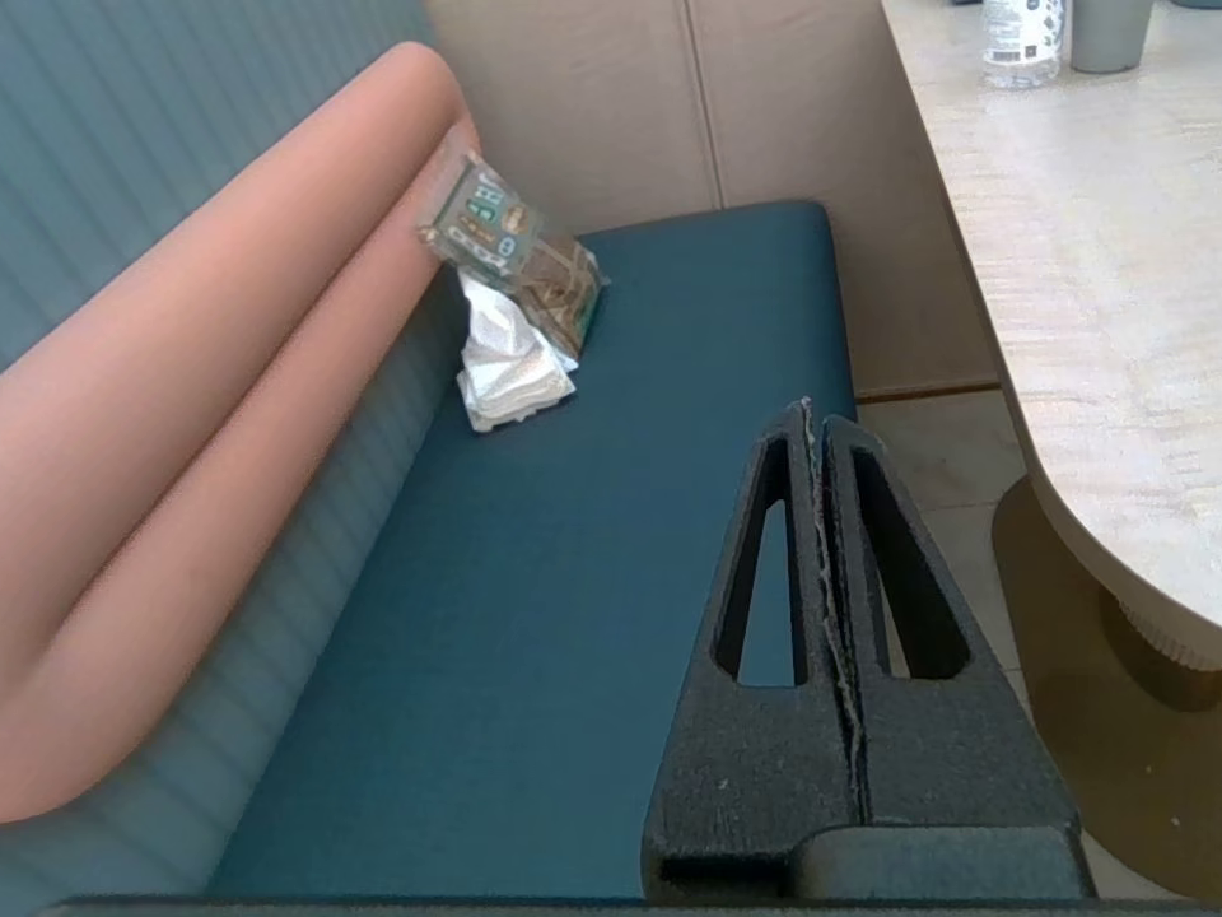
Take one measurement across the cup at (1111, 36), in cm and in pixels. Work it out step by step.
Actual size ≈ 6.3 cm
Edge pixels: (1071, 36), (1144, 36)
Size in pixels = 1144 - 1071 = 73 px
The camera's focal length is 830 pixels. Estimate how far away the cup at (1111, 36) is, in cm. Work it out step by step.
Depth = focal length × actual size / size in pixels = 830 × 6.3 / 73 = 71.6 cm
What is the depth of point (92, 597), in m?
0.523
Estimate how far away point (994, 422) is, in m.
1.560
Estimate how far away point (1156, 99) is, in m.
0.684
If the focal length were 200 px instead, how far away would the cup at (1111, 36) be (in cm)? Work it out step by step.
Depth = focal length × actual size / size in pixels = 200 × 6.3 / 73 = 17.3 cm
